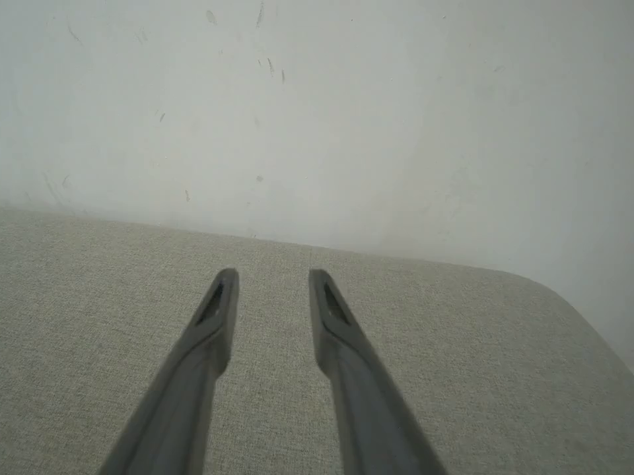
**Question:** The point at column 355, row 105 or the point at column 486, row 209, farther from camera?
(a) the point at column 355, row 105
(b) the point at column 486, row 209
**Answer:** (b) the point at column 486, row 209

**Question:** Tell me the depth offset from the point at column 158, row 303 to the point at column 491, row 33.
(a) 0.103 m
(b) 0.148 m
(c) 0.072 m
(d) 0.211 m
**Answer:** (a) 0.103 m

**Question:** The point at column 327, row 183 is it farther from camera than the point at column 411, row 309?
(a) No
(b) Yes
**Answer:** (b) Yes

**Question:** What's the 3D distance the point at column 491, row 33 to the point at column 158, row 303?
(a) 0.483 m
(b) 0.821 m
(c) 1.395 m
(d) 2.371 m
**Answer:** (a) 0.483 m

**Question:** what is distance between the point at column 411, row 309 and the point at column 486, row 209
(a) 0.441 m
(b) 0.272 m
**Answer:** (b) 0.272 m

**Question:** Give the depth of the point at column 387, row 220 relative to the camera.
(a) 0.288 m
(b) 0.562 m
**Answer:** (b) 0.562 m

